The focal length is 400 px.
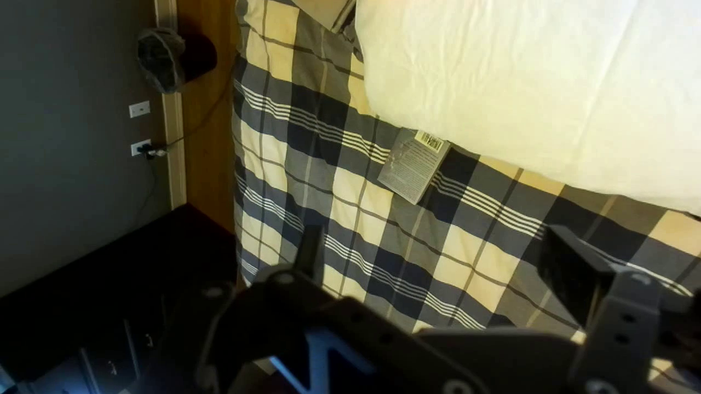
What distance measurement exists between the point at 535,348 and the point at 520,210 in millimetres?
737

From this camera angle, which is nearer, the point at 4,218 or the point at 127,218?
the point at 4,218

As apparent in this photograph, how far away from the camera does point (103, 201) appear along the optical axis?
2153mm

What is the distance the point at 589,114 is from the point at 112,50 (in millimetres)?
1989

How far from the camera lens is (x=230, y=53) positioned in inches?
73.65

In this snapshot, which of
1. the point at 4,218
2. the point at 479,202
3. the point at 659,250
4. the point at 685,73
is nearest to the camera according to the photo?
the point at 685,73

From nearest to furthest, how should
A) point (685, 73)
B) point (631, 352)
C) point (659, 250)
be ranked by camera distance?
point (631, 352) < point (685, 73) < point (659, 250)

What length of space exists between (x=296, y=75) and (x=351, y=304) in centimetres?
86.1

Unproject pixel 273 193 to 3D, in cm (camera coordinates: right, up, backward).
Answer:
(-22.5, 1.3, -112.5)

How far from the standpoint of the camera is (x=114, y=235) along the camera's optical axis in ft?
7.620

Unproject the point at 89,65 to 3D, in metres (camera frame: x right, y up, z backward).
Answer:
(-1.159, 0.586, -1.767)

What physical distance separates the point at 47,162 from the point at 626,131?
2166 millimetres

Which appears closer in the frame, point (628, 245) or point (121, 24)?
point (628, 245)

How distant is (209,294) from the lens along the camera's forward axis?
10.5 cm

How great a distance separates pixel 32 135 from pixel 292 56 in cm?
148.7

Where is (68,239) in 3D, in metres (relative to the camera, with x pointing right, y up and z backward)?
(-1.474, -0.212, -2.083)

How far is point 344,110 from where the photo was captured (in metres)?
0.891

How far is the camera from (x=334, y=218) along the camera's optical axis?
104.3 cm

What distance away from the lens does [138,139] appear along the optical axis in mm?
2159

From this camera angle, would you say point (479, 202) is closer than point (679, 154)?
No

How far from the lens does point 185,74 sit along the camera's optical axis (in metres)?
1.769

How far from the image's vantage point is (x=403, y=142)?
32.78 inches

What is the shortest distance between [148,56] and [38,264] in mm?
1187
